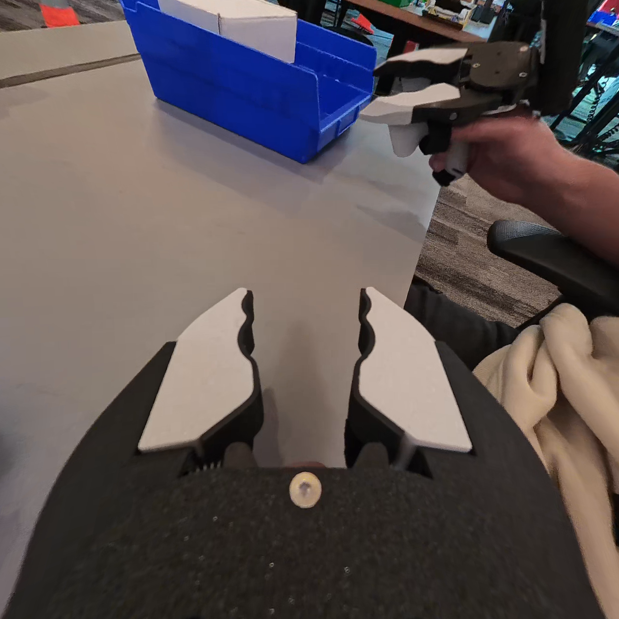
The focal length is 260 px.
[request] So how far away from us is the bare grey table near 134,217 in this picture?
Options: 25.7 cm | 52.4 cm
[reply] 25.7 cm
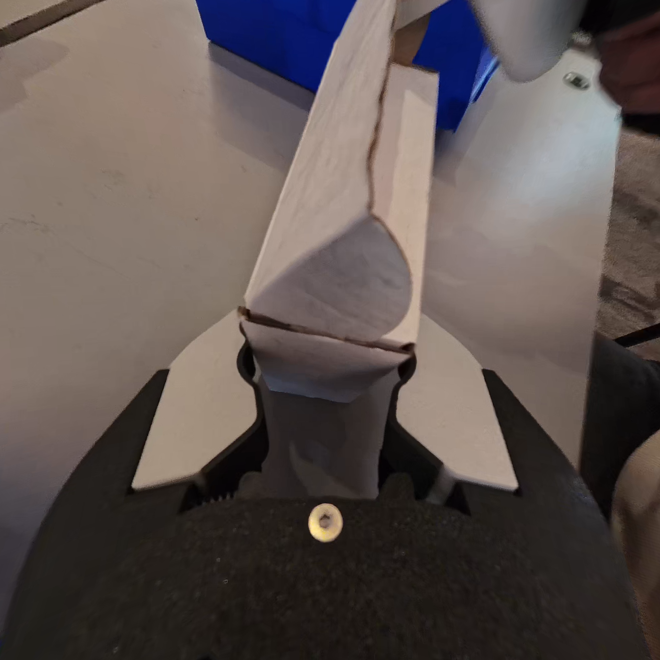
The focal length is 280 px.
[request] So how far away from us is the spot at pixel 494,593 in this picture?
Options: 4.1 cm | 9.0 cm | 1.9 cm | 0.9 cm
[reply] 4.1 cm
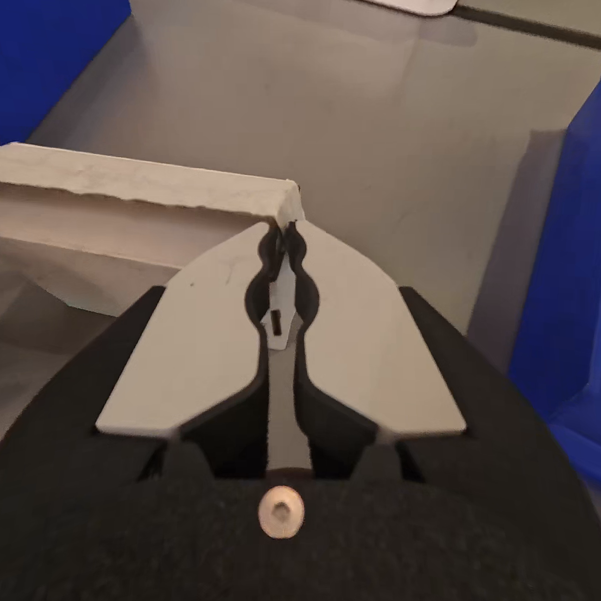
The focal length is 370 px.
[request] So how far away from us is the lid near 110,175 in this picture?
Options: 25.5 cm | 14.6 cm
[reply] 14.6 cm
